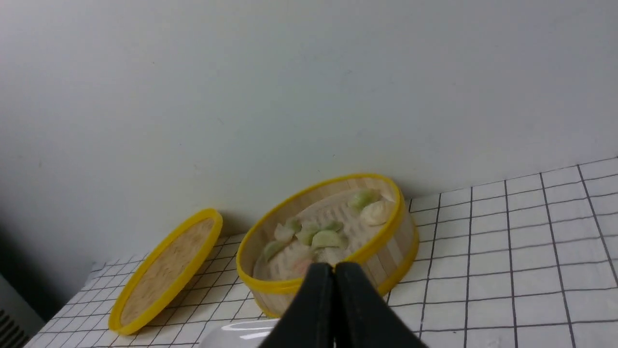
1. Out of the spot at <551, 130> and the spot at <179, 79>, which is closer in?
The spot at <551, 130>
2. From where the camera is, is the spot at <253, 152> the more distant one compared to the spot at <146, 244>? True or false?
False
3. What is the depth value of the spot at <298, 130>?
61.9 cm
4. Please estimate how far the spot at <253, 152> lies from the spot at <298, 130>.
8.4 cm
